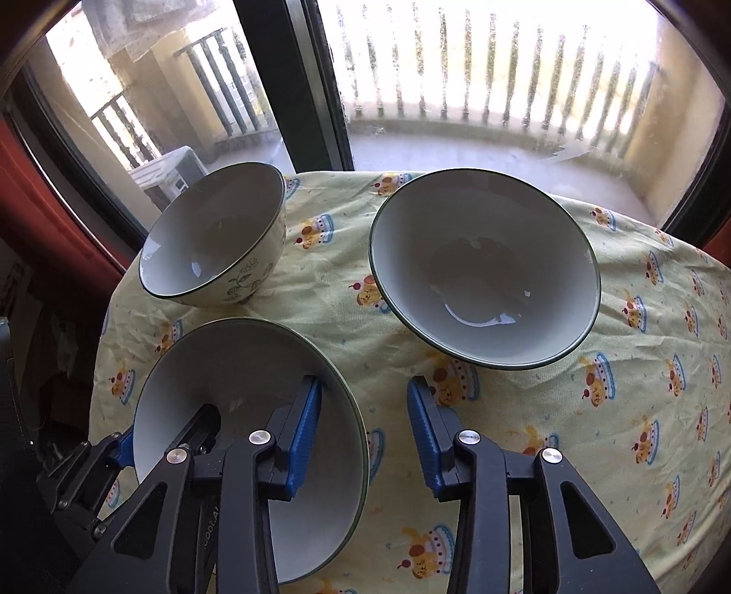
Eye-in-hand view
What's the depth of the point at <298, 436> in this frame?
3.1 in
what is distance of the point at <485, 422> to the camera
6.0 in
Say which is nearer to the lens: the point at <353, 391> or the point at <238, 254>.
The point at <353, 391>
